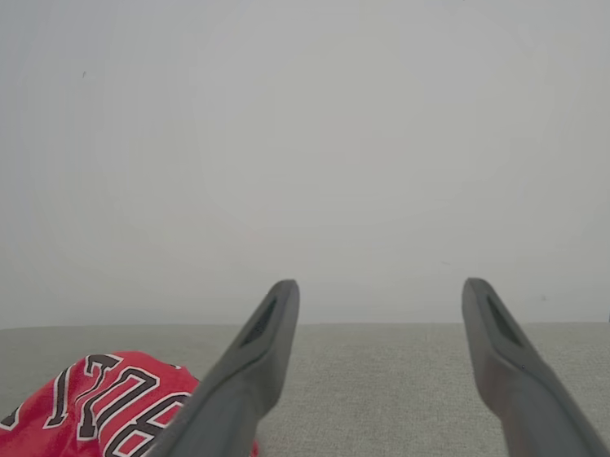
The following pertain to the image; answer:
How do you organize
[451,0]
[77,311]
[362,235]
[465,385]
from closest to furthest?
1. [465,385]
2. [451,0]
3. [362,235]
4. [77,311]

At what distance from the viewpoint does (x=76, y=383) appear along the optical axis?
319 millimetres

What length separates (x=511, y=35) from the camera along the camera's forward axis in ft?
1.604

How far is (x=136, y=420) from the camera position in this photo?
27.5cm

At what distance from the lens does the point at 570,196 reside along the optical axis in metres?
0.523

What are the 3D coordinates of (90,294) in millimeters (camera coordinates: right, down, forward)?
(-363, 113, 757)

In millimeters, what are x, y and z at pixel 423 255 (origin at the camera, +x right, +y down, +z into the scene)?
(179, 42, 596)

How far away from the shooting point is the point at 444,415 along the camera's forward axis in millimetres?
316

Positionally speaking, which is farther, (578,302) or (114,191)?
(114,191)

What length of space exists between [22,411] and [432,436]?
29.1cm

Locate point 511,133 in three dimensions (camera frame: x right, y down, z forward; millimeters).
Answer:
(283, -131, 520)

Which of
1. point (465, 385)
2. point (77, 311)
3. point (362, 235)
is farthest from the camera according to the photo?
point (77, 311)

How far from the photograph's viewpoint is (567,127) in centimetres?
50.0

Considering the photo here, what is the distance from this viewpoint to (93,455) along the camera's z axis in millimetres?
278

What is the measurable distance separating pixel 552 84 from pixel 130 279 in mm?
713

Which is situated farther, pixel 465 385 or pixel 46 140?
pixel 46 140

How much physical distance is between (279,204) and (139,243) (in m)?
0.246

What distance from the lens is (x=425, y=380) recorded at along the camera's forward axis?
1.183 ft

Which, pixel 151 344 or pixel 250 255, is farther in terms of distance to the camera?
pixel 250 255

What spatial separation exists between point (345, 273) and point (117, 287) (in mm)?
391

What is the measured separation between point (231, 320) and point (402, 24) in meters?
0.524

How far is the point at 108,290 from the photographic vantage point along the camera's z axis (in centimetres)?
74.5

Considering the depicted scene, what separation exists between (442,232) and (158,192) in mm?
440
